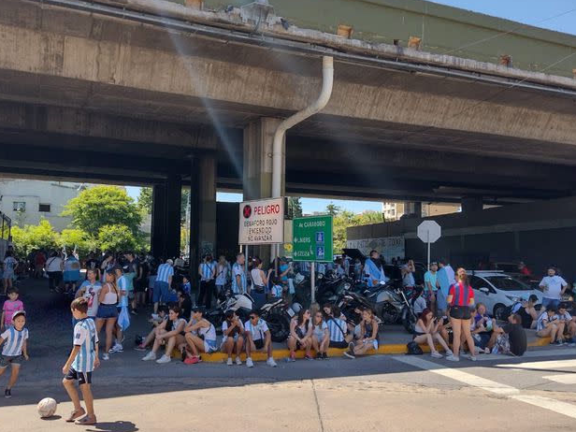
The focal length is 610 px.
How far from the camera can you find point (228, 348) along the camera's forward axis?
34.8 ft

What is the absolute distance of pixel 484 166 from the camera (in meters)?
27.4

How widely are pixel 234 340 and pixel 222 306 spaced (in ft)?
7.92

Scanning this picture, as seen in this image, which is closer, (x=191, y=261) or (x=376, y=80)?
(x=376, y=80)

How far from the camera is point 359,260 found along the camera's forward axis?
24.2 meters

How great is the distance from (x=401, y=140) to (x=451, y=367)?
1023cm

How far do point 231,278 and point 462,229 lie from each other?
22045 millimetres

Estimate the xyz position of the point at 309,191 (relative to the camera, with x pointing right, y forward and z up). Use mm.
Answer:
(1425, 39724, 1615)

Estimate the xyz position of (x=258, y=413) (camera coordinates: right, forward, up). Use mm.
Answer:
(-355, 7324, -2373)

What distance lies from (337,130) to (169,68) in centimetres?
593

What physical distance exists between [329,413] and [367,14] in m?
10.9

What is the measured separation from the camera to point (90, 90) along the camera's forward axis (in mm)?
14396

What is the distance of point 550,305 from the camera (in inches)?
572

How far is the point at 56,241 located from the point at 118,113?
133 ft

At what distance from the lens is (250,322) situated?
10916 millimetres

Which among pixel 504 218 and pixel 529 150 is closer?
pixel 529 150

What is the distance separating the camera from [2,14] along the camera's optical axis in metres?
12.2

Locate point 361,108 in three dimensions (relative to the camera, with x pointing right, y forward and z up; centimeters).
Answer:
(200, 1664, 294)

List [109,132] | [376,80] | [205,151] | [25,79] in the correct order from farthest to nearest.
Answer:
[205,151] > [109,132] > [376,80] > [25,79]

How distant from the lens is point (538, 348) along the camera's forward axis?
42.7 feet

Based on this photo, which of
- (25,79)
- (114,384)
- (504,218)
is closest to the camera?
(114,384)

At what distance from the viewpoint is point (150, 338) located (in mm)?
11185
